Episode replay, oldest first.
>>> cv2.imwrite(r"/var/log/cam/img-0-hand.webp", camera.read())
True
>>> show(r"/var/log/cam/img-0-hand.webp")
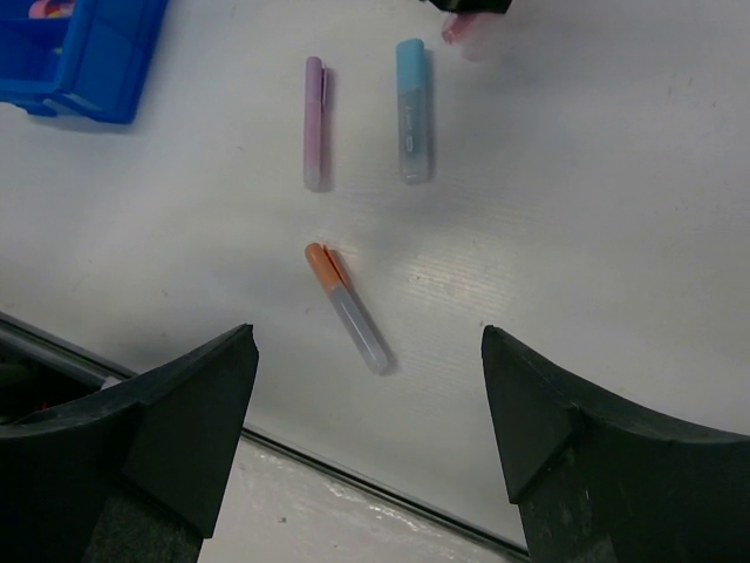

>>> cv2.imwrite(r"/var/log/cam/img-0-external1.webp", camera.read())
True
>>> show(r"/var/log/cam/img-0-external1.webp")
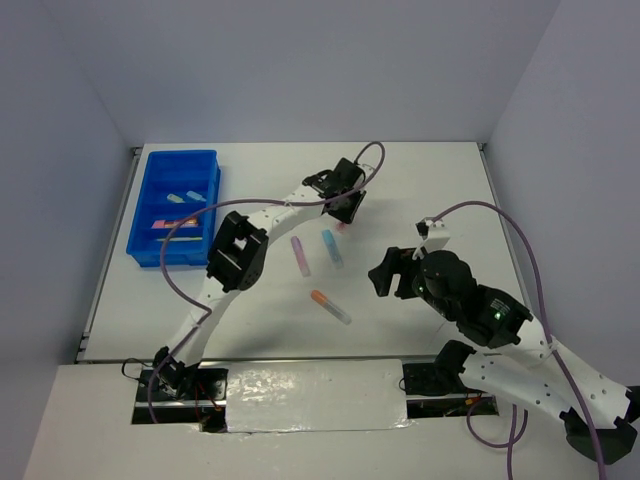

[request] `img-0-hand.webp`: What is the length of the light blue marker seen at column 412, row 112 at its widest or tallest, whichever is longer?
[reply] Probably 0.118 metres.
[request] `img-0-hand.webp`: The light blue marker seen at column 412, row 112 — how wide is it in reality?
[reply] About 0.022 metres, judging by the image.
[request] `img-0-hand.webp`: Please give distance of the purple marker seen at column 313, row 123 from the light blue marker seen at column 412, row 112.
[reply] Just about 0.089 metres.
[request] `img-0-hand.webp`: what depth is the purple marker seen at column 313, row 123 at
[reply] That's 0.395 metres.
